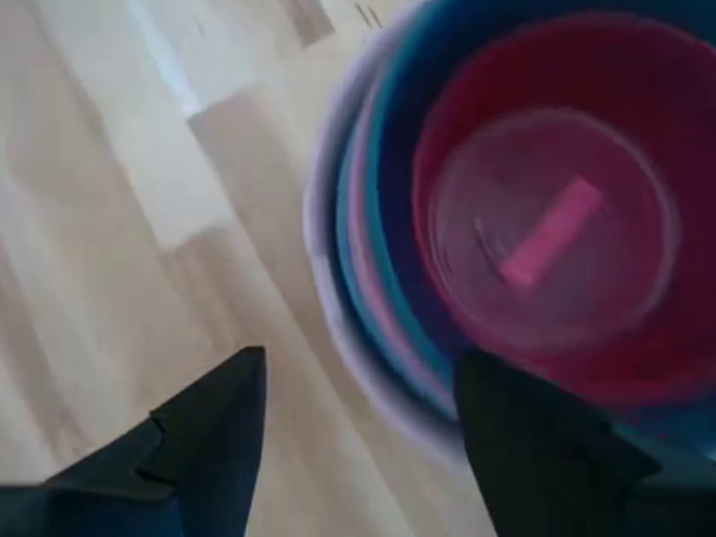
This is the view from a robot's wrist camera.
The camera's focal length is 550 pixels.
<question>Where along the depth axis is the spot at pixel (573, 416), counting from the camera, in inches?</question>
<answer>Around 3.0 in.</answer>
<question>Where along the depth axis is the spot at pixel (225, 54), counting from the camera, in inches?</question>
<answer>Around 10.5 in.</answer>
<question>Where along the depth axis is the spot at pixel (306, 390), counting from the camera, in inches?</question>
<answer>Around 10.1 in.</answer>
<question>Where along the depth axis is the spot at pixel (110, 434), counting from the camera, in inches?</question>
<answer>Around 9.8 in.</answer>
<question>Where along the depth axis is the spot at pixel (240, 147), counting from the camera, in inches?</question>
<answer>Around 10.4 in.</answer>
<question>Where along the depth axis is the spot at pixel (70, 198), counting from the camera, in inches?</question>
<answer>Around 10.0 in.</answer>
